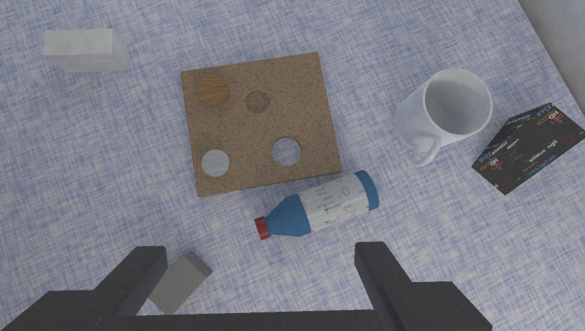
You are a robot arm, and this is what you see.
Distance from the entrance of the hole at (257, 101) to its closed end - 7 mm
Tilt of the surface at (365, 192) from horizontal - 3°
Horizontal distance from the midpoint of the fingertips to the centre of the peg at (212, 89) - 208 mm
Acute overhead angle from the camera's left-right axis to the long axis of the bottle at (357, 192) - 20°
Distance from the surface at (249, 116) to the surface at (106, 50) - 207 mm
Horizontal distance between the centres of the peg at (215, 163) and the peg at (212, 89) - 107 mm
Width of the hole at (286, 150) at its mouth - 44 mm
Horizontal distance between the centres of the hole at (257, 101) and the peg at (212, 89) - 65 mm
